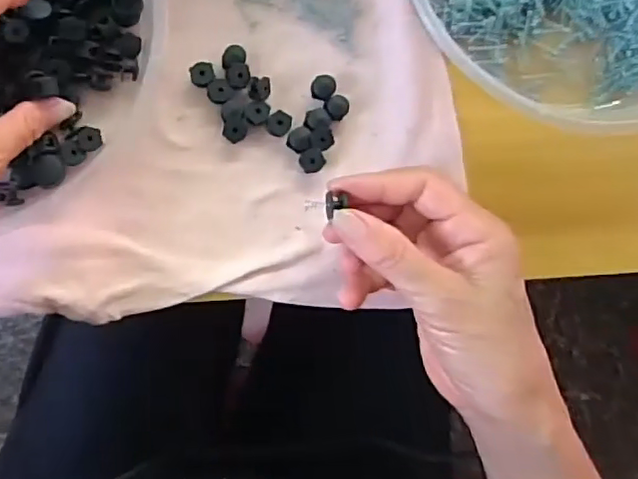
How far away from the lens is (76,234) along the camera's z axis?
304mm

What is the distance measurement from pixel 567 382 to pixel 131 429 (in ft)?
2.586

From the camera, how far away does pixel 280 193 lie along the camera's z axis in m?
0.337

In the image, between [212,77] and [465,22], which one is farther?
[465,22]

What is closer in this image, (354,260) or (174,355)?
(354,260)

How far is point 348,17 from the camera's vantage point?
34.1cm

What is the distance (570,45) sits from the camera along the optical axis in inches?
14.51

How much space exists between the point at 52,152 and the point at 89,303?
8.3 cm

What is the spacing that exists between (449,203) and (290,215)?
84mm

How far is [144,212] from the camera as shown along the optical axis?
318 millimetres

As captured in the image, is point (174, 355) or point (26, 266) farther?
point (174, 355)

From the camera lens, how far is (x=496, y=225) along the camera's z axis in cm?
30.4

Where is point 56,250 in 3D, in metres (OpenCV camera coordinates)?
(-0.140, 0.006, 0.300)

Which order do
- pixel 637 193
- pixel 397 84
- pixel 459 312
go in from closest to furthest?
pixel 459 312, pixel 397 84, pixel 637 193

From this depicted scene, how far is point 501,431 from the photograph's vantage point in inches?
12.09

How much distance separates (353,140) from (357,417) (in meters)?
0.249

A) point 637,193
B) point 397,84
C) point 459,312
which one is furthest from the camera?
point 637,193

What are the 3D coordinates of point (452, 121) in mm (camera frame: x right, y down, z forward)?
(73, -69, 356)

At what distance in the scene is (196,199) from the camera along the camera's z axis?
325 mm

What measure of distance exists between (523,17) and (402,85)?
0.266 feet

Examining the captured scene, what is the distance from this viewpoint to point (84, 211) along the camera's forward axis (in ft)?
1.005

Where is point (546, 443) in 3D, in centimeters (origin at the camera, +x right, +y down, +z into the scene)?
(9.6, 8.8, 30.4)

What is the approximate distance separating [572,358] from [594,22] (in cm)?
74.3
